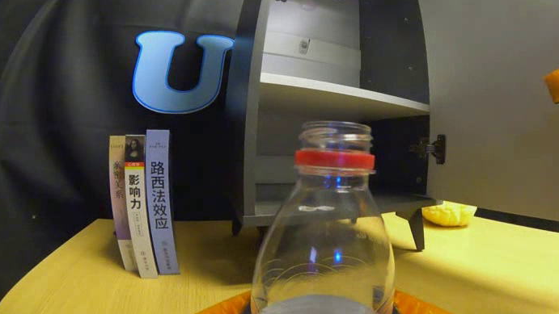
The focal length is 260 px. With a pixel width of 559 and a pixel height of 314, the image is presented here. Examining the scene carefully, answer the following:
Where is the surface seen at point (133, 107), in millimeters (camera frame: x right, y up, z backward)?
(-434, 166, -662)

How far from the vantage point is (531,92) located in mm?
238

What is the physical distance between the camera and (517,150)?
0.889ft

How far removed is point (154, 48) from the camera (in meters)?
0.676

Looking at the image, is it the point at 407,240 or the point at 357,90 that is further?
the point at 407,240

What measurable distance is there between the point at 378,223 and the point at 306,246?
33mm

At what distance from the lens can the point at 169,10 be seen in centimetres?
68.6

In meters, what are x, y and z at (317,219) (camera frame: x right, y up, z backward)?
(0.014, -0.027, -0.095)

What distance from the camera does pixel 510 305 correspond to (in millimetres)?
205

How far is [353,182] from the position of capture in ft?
0.326

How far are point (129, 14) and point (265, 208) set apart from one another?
0.840m

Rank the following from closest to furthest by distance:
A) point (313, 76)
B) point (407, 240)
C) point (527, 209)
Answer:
point (527, 209), point (407, 240), point (313, 76)

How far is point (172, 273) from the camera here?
1.282 ft

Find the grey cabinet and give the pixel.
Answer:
(328, 106)

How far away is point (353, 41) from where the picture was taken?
0.707m

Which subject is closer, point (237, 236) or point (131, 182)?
point (131, 182)

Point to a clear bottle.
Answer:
[323,255]

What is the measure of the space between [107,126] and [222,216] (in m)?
0.472

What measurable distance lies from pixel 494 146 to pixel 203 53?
0.803 metres
